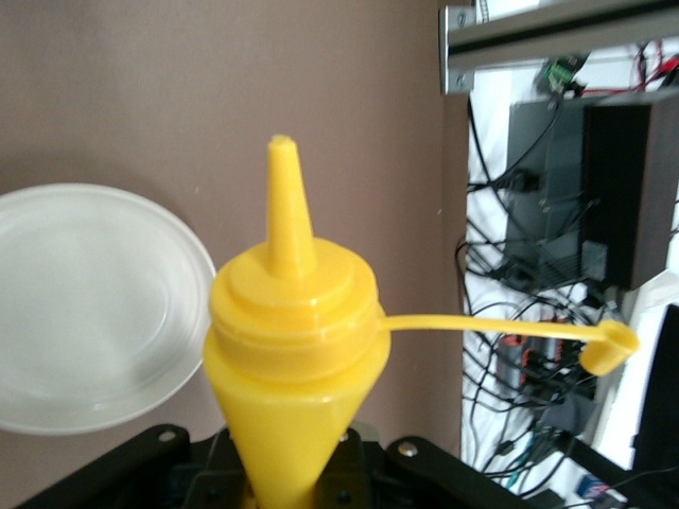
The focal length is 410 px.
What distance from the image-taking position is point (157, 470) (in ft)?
0.328

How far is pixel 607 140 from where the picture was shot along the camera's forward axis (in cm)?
47.5

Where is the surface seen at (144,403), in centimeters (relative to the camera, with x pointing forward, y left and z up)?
(35.5, 17.2, -12.8)

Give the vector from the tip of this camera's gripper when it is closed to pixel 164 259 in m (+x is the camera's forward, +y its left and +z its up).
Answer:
(0.177, 0.137, 0.057)

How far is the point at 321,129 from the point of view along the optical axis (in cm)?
39.0

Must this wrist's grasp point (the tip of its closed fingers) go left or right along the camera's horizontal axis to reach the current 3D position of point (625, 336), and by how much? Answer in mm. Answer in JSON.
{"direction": "right", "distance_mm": 96}

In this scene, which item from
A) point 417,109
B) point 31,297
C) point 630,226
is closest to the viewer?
point 31,297

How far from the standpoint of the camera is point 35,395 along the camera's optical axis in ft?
1.059

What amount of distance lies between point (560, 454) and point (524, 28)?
831mm

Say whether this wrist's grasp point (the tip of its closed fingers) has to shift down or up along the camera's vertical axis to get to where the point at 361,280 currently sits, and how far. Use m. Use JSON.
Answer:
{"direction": "up", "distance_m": 0.054}

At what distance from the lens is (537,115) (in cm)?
48.1

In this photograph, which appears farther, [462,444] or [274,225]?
[462,444]

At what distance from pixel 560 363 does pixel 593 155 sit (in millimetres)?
346

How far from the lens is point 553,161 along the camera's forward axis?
0.482 m

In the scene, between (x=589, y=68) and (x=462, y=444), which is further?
(x=462, y=444)

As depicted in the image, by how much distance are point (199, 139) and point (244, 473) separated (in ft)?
0.986

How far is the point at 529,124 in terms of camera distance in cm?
48.9

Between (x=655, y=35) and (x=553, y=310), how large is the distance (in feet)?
1.431

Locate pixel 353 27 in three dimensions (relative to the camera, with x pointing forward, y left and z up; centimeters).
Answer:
(37.7, -1.1, 21.2)

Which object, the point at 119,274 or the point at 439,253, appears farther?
the point at 439,253

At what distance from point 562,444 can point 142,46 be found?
92.9cm

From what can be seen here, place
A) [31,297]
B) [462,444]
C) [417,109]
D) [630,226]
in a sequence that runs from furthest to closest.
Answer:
[462,444], [630,226], [417,109], [31,297]

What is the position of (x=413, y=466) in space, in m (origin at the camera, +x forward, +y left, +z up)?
(0.102, -0.018, -0.053)

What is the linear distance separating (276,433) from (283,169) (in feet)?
0.176

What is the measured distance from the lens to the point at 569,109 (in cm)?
47.6

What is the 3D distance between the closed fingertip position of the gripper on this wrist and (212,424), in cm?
30.8

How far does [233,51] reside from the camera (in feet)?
1.092
